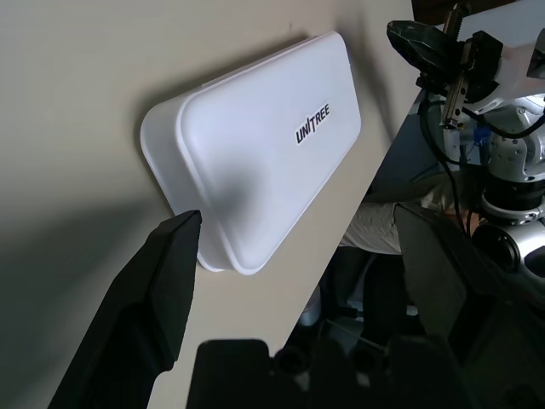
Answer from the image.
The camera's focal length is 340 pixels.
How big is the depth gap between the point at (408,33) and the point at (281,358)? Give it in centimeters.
25.9
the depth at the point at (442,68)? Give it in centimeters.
34.2
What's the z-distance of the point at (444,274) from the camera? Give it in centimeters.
8.8
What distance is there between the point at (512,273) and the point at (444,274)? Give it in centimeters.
43.7
